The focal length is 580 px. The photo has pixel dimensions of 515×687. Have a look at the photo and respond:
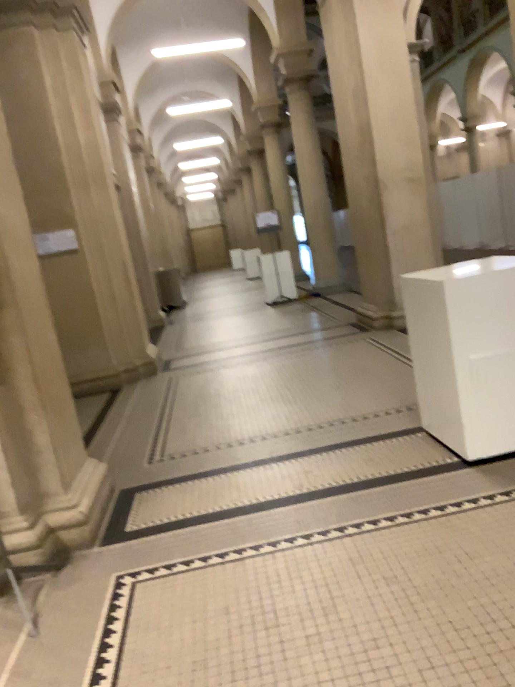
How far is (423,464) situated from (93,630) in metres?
1.83

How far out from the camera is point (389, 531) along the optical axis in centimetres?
254

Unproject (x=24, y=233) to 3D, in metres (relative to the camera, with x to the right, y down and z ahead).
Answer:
(-1.21, -0.56, 2.99)

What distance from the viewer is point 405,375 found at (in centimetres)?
484

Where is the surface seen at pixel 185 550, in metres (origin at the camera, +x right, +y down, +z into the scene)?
(-0.34, 0.98, 2.70)

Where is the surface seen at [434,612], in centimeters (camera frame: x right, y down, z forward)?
(61, 94, 200)

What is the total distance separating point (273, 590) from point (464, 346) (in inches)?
59.5

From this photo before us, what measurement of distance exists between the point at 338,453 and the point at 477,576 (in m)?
1.42

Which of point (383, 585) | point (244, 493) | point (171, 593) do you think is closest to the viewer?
point (383, 585)

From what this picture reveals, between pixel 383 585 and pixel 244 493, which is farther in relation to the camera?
pixel 244 493

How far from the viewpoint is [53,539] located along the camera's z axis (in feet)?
9.23

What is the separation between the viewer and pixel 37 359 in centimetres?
299

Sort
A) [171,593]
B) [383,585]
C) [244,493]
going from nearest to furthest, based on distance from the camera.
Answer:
[383,585], [171,593], [244,493]

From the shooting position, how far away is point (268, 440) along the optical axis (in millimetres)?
3957

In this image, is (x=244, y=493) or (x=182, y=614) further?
(x=244, y=493)

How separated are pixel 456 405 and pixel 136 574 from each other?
177 cm

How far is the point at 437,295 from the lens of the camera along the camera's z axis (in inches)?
119

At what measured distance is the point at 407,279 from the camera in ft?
10.3

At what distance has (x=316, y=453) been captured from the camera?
357 centimetres

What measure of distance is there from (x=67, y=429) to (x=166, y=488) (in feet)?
2.35

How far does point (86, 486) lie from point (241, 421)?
1545 mm

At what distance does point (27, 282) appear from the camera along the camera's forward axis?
2.97 metres
